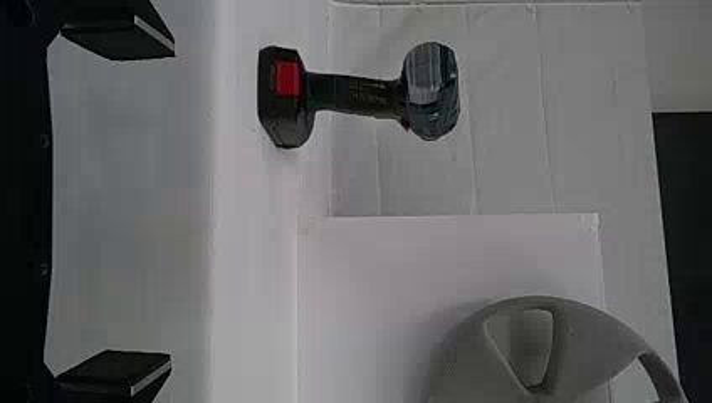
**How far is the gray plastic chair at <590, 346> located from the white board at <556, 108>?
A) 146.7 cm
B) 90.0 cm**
B

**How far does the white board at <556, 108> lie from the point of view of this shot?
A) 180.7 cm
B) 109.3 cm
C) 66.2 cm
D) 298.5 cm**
B

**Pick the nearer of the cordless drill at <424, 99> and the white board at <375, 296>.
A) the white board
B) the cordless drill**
B

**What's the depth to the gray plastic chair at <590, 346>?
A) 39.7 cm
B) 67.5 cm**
A

